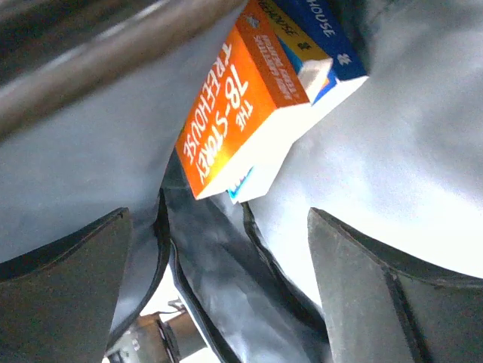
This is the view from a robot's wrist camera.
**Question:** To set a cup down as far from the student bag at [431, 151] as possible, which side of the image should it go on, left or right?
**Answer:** Left

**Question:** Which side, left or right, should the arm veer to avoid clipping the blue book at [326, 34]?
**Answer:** Left

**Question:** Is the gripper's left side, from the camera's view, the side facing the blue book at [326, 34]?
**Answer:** No

